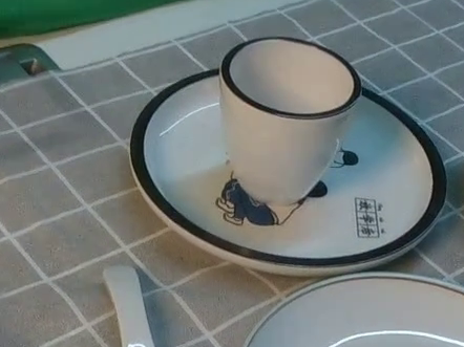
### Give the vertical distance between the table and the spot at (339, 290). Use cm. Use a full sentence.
Relative to the table, the height of the spot at (339, 290) is 1.7 cm.

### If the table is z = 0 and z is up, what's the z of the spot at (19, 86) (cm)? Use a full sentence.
Measured up from the table, the spot at (19, 86) is at 0.0 cm.

